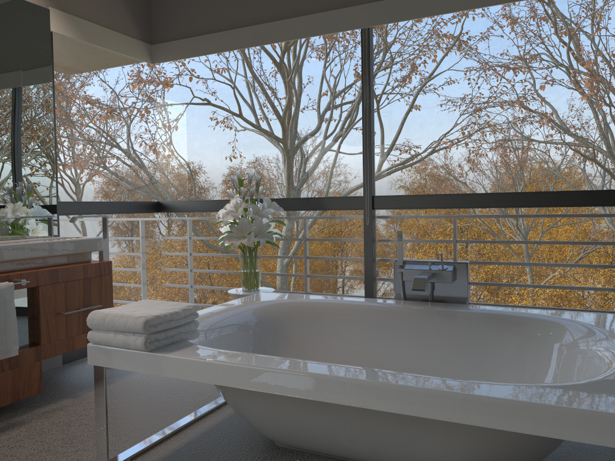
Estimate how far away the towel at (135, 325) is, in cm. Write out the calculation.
Edges: (87, 324), (198, 324)
Actual size: about 44.2 cm
Size in the image = 198 - 87 = 111 px
Focal length: about 530 px
Distance from the camera = focal length * actual size / size in the image = 530 * 44.2 / 111 = 211.0 cm
